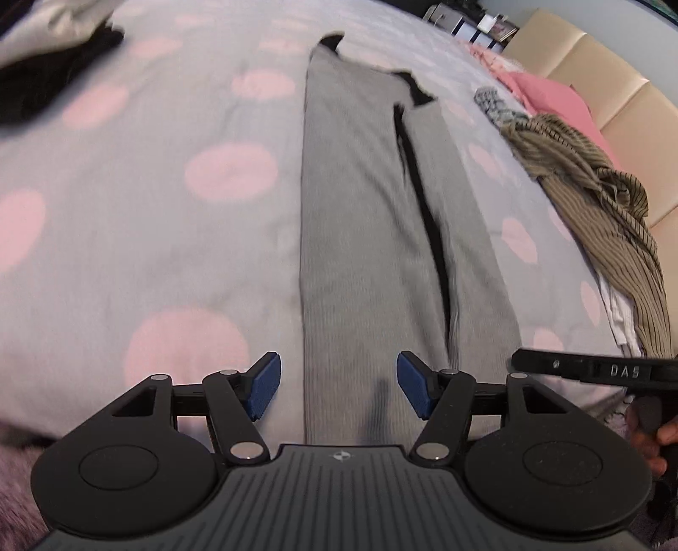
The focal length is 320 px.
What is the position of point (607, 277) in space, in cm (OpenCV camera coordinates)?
(44.1, -1.0, 38.9)

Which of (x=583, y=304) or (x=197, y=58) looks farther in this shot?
(x=583, y=304)

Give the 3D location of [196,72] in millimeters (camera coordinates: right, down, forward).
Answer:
(-161, -235, 269)

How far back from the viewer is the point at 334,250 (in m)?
0.219

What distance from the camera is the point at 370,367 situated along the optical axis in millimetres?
189

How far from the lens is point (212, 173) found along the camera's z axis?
215mm

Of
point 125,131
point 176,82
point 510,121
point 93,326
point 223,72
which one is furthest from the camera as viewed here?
point 510,121

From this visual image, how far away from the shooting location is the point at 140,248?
0.553 feet

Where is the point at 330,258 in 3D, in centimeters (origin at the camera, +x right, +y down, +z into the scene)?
(-0.7, -1.7, 21.4)

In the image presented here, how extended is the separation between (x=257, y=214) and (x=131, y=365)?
13.1 cm

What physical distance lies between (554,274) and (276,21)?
2.067 ft

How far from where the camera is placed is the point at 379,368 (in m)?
0.191

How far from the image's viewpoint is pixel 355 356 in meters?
0.189

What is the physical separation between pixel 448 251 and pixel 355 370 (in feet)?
0.468

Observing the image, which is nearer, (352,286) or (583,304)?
(352,286)

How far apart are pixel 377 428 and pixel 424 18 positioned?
8.511ft

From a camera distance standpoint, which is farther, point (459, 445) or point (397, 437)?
point (397, 437)

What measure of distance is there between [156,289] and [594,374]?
0.277 meters

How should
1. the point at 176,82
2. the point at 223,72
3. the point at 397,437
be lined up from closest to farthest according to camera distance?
the point at 397,437, the point at 176,82, the point at 223,72

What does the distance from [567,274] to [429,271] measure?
0.918 ft

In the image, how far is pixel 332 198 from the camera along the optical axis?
241 millimetres

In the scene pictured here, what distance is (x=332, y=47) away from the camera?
0.375 metres

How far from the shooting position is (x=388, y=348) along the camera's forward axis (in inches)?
7.85
